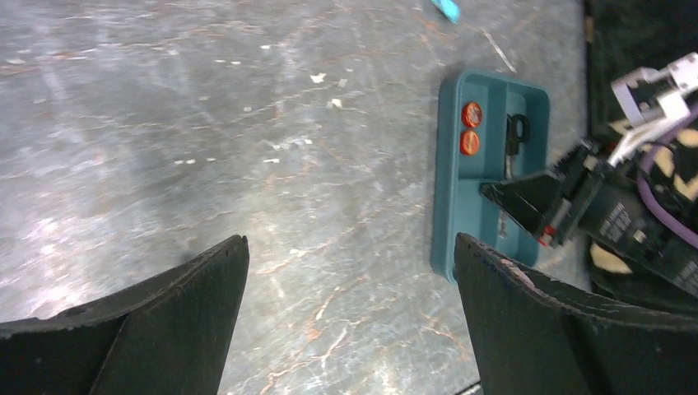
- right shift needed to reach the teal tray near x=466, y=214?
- Yes.
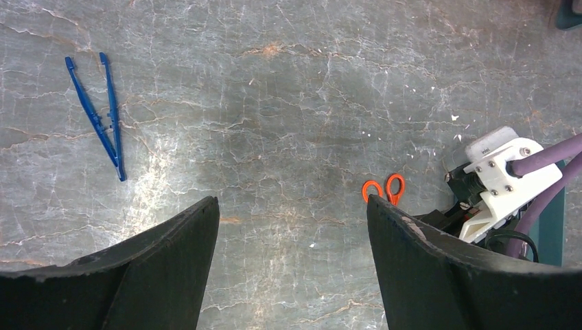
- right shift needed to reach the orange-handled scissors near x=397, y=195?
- Yes.
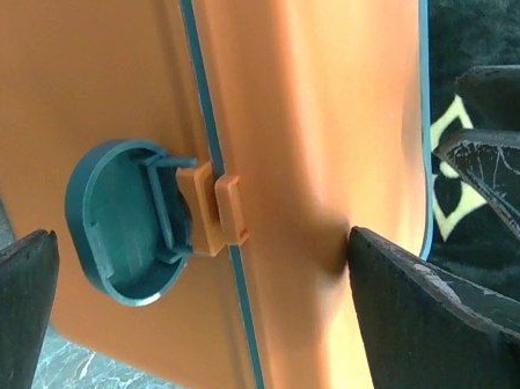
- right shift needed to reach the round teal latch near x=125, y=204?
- No.
